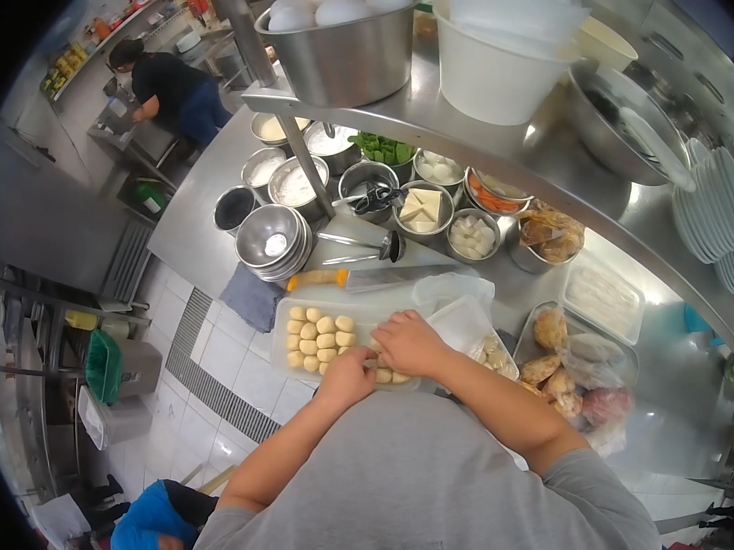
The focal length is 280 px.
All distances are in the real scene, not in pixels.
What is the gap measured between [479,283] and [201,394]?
1.560 meters

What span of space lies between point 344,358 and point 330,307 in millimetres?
156

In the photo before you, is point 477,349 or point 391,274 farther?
point 391,274

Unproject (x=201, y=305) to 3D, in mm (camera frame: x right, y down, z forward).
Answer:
(-979, 165, 1449)

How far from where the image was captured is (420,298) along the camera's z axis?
1.861 ft

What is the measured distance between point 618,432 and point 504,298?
466 millimetres

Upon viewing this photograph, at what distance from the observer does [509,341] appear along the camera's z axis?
0.553 metres

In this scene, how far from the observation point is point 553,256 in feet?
1.616

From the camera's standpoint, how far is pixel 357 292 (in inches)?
24.28

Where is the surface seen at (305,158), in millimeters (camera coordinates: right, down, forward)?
(-110, -202, 452)

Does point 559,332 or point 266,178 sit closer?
point 559,332

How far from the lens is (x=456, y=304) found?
56.8cm

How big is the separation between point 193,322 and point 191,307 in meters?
0.088

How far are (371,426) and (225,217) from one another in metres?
0.611

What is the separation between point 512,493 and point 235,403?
1.441m

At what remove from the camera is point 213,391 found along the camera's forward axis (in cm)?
131.8

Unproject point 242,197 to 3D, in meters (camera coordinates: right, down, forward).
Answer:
(-0.330, -0.206, 0.669)

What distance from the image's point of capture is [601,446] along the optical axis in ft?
1.265

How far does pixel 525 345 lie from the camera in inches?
21.95

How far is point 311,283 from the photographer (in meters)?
0.604
